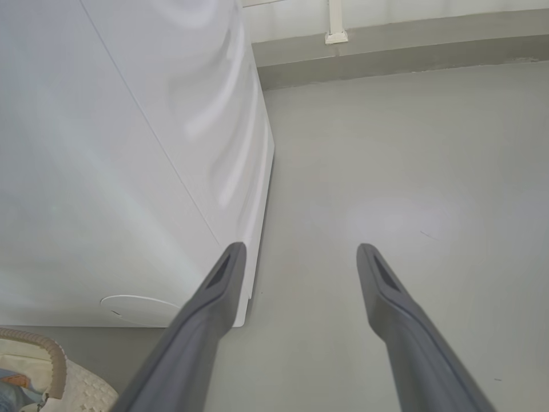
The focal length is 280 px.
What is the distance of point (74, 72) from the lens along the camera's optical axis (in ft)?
0.477

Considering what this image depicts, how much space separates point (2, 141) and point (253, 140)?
1.124 feet

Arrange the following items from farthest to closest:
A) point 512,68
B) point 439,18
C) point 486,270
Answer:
point 439,18
point 512,68
point 486,270

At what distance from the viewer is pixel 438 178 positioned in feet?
1.604

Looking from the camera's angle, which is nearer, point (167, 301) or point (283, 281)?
point (167, 301)

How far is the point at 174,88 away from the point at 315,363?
337 mm

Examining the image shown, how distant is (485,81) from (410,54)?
0.201 metres

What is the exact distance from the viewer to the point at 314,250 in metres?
0.450

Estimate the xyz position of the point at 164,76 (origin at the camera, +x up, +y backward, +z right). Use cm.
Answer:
(10.2, -22.4, -8.6)

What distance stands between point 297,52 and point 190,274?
777 mm

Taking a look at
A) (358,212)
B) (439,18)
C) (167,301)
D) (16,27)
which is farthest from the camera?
(439,18)

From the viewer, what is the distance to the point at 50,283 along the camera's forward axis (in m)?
0.304

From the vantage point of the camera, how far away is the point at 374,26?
0.839m

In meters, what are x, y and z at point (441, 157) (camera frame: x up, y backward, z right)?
(0.095, -0.520, 0.326)

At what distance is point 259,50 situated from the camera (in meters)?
0.879

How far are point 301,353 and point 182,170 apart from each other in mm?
266

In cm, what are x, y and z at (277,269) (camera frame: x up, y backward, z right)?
(-10.1, -44.7, 0.6)

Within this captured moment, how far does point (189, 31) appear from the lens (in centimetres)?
26.4

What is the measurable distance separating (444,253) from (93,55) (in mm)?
446

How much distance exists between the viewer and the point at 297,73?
0.810 metres

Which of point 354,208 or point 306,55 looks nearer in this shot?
point 354,208

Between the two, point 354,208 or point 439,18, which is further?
point 439,18

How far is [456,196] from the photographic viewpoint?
45.3 cm
